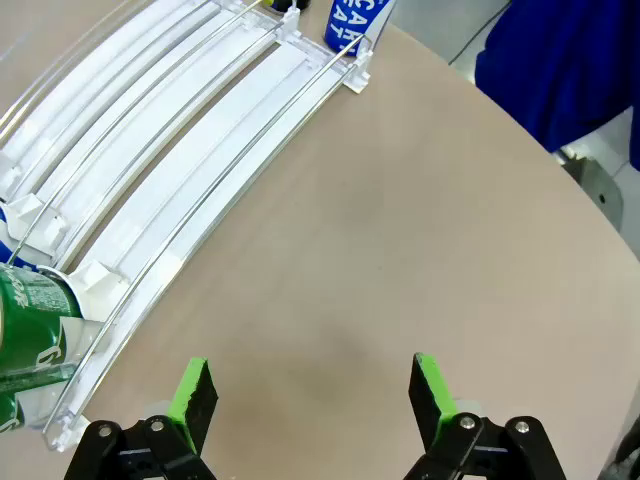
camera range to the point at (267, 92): 27.8 centimetres
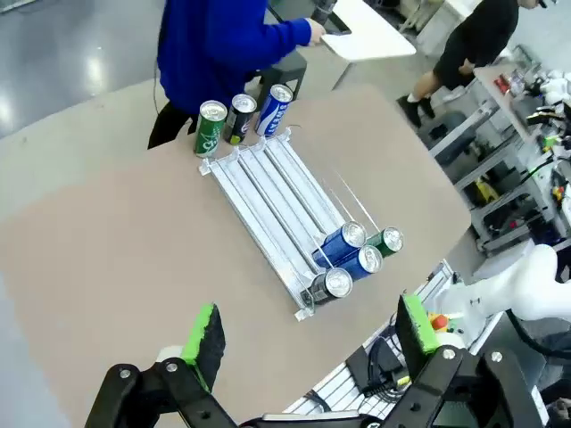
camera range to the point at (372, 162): 87.0 centimetres
